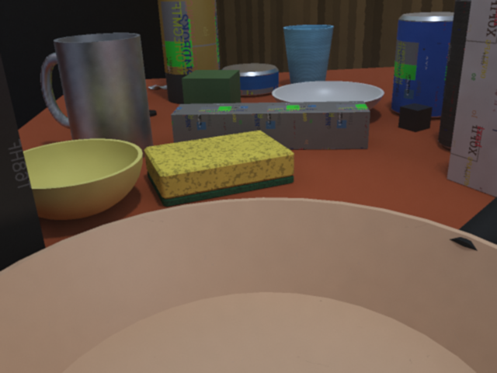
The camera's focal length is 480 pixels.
sensor-to-cup at pixel 307,51 distance (cm):
67.3
sensor-to-block at pixel 415,117 distance (cm):
49.4
sensor-to-mug at pixel 100,88 distance (cm):
41.3
sensor-to-box at pixel 279,123 distance (cm):
45.1
sensor-to-point 108,253 distance (cm):
22.8
sensor-to-point 190,137 distance (cm):
46.4
proximity winner point 359,70 vs point 36,78:
point 359,70
